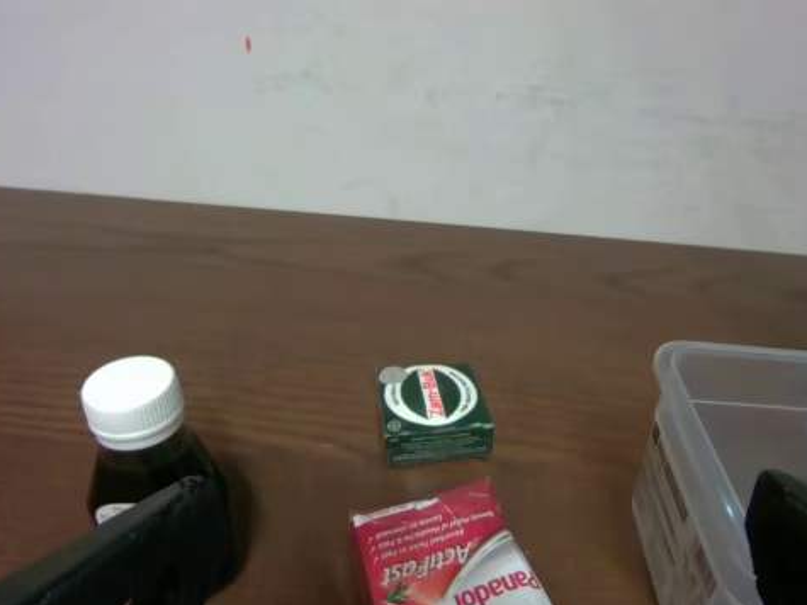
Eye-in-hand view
In actual dimensions, is the white cap located at (131, 393) or the small green box located at (437, 417) shorter in length? the white cap
Should the white cap located at (131, 393) be moved right or left so that it lands in the horizontal middle of the photo? right
Which side is the white cap located at (131, 393) on compared to the red Panadol packet located at (437, 549) in the image, right or left? left
Getting the white cap located at (131, 393) to the small green box located at (437, 417) means moving it which way on screen, right or left? right
Moving the small green box located at (437, 417) toward the red Panadol packet located at (437, 549): up or down, as seen in the picture? down
Does moving the small green box located at (437, 417) to where the white cap located at (131, 393) is mean moving it farther from the camera or closer to the camera? closer
